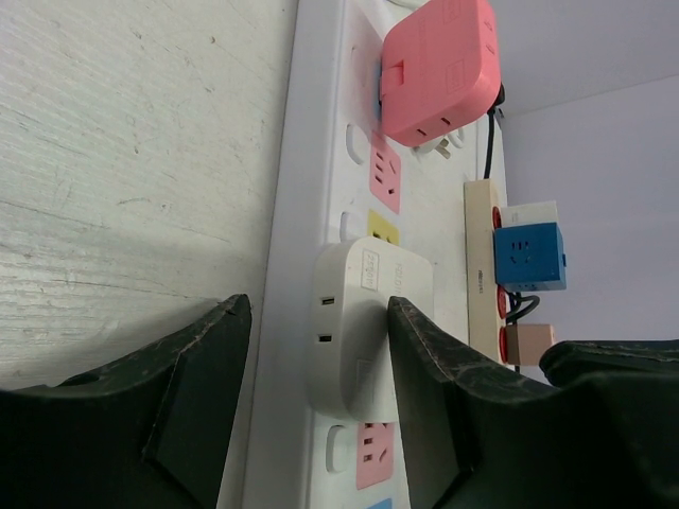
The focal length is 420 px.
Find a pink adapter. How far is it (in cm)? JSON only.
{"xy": [439, 82], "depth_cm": 17.9}
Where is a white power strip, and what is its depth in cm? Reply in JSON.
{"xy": [326, 200], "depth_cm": 16.5}
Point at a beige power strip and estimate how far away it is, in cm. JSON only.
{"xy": [486, 301], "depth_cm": 42.9}
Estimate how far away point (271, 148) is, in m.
0.183
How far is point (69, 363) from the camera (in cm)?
10.6
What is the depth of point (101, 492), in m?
0.063
